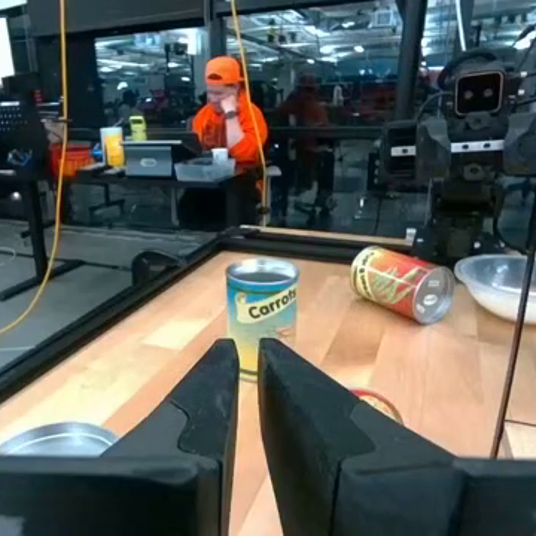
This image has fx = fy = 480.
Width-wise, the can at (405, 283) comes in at 67 millimetres.
